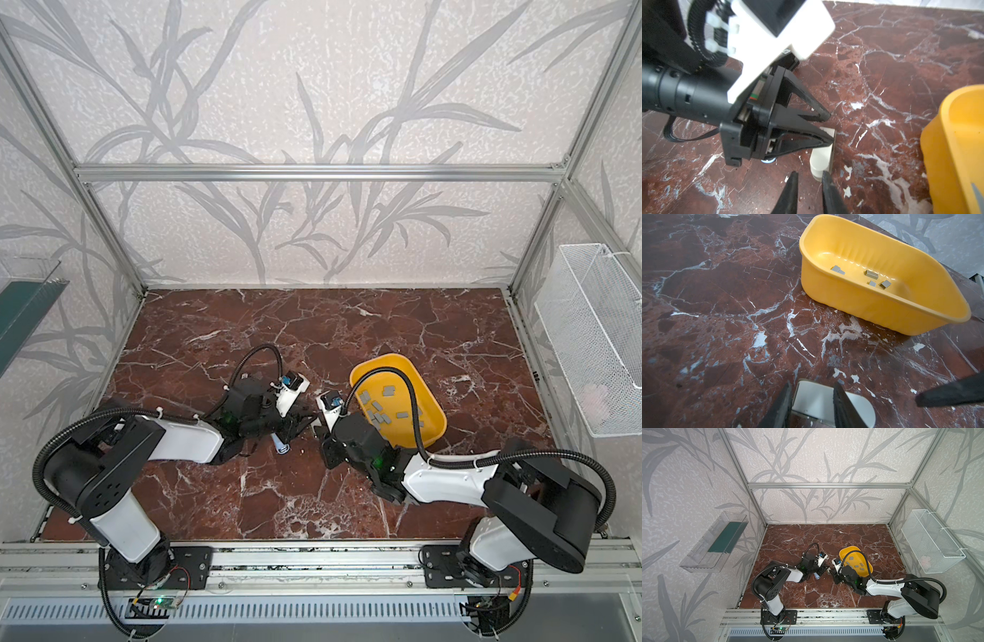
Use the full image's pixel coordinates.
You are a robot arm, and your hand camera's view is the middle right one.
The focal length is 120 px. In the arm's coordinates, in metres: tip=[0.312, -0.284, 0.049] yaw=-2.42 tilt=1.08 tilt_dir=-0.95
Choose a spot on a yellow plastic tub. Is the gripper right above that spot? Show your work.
Yellow plastic tub: at (845, 295)
Spot straight below the gripper: (811, 390)
Gap right in the image ≈ 0.046 m
Gap up in the image ≈ 0.102 m
Image right, in the arm's axes = (cos(yaw), sin(yaw)) = (cos(-2.42), sin(-2.42)) = (-0.751, -0.661)
Image up, in the arm's axes = (-sin(yaw), cos(yaw)) = (0.661, -0.751)
Move = gap right × image right + gap up × image up = 0.046 × (-0.751, -0.661) + 0.102 × (0.661, -0.751) = (0.033, -0.107) m
New position = tip + move = (0.312, -0.284) + (0.033, -0.107) = (0.345, -0.391) m
Length of the move = √(0.033² + (-0.107)²) = 0.112 m
Lined up (within 0.02 m)? 0.112 ≥ 0.02, so no
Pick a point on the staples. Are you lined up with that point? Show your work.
Staples: at (871, 274)
Spot straight below the gripper: (811, 390)
Gap right in the image ≈ 0.136 m
Gap up in the image ≈ 0.206 m
Image right, in the arm's axes = (cos(yaw), sin(yaw)) = (cos(-2.42), sin(-2.42)) = (-0.751, -0.661)
Image up, in the arm's axes = (-sin(yaw), cos(yaw)) = (0.661, -0.751)
Move = gap right × image right + gap up × image up = 0.136 × (-0.751, -0.661) + 0.206 × (0.661, -0.751) = (0.034, -0.245) m
New position = tip + move = (0.312, -0.284) + (0.034, -0.245) = (0.346, -0.529) m
Length of the move = √(0.034² + (-0.245)²) = 0.247 m
Lined up (within 0.02 m)? 0.247 ≥ 0.02, so no
